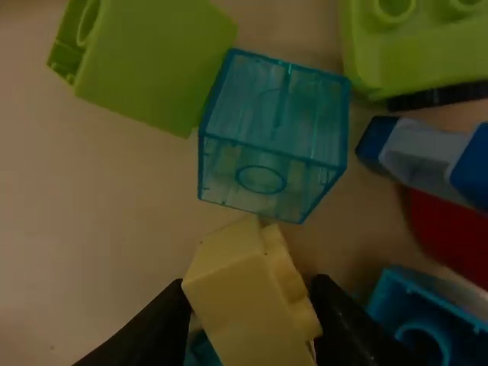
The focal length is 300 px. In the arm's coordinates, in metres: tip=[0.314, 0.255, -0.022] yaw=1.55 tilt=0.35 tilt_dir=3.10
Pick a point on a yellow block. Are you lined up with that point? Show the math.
Yellow block: at (248, 306)
Where the gripper would land: (252, 293)
Gap right in the image ≈ -0.001 m
Gap up in the image ≈ 0.011 m, ignoring height (the point only appears below the landing spot because of the viewpoint)
Image right, in the arm's axes = (cos(yaw), sin(yaw)) = (cos(1.55), sin(1.55)) = (0.021, 1.000)
Image up, in the arm's axes = (-sin(yaw), cos(yaw)) = (-1.000, 0.021)
Move = gap right × image right + gap up × image up = -0.001 × (0.021, 1.000) + 0.011 × (-1.000, 0.021) = (-0.011, -0.001) m
Goal = tip + move = (0.314, 0.255) + (-0.011, -0.001) = (0.303, 0.254) m
Distance to move = √((-0.011)² + (-0.001)²) = 0.011 m
Lined up (within 0.02 m)? 0.011 < 0.02, so yes
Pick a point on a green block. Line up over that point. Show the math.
Green block: at (153, 64)
Where the gripper would land: (252, 293)
Gap right in the image ≈ -0.022 m
Gap up in the image ≈ 0.064 m
Image right, in the arm's axes = (cos(yaw), sin(yaw)) = (cos(1.55), sin(1.55)) = (0.021, 1.000)
Image up, in the arm's axes = (-sin(yaw), cos(yaw)) = (-1.000, 0.021)
Move = gap right × image right + gap up × image up = -0.022 × (0.021, 1.000) + 0.064 × (-1.000, 0.021) = (-0.064, -0.021) m
Goal = tip + move = (0.314, 0.255) + (-0.064, -0.021) = (0.250, 0.234) m
Distance to move = √((-0.064)² + (-0.021)²) = 0.067 m
Already lined up (within 0.02 m)? 0.067 ≥ 0.02, so no
